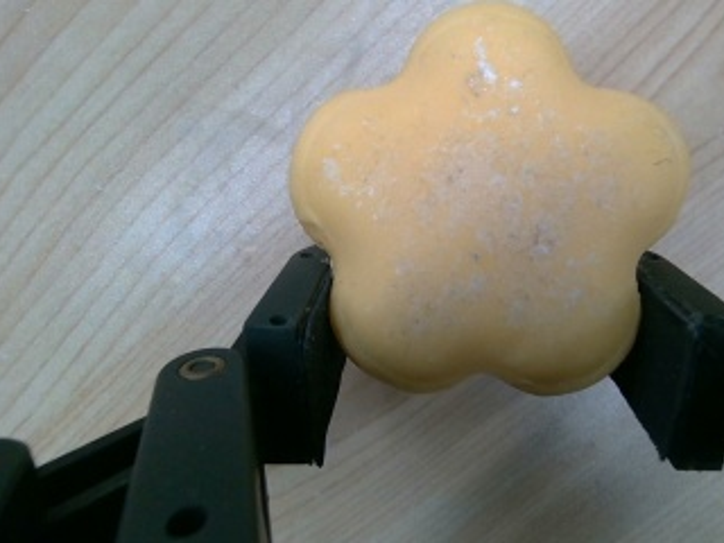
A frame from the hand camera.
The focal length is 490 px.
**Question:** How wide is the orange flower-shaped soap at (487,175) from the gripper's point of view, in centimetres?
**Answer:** about 5.9 centimetres

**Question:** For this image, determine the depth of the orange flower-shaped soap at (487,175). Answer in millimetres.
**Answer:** about 68 millimetres

